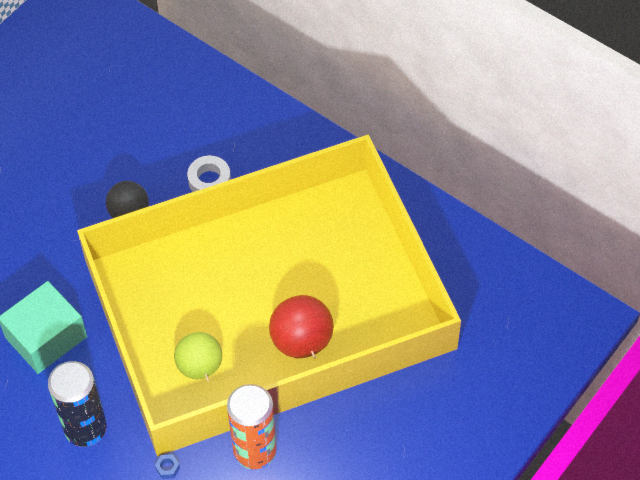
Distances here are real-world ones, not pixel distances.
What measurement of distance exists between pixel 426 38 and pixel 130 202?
487mm

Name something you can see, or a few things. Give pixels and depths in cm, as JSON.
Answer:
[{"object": "can", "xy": [77, 403], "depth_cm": 187.6}, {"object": "ball", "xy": [126, 198], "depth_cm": 210.4}]

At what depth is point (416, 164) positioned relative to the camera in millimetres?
2537

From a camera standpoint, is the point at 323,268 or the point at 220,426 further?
the point at 323,268

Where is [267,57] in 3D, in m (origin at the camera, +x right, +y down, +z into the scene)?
(-0.084, -0.294, 2.599)

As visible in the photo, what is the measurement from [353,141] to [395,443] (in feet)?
1.337

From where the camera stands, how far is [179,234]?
2.135 m

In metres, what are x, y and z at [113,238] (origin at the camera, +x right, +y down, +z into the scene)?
(-0.267, -0.002, 2.091)

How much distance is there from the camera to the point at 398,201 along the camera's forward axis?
207.2cm

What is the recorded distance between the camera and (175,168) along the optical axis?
2.193 m

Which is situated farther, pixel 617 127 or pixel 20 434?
pixel 617 127

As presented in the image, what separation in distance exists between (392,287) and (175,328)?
284 millimetres

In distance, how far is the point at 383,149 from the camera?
2.570 m

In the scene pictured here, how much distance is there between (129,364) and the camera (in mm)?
1955

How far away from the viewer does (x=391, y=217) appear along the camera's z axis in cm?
212.9

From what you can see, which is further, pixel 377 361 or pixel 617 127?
pixel 617 127

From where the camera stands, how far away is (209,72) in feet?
7.470

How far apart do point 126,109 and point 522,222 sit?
63.3 centimetres
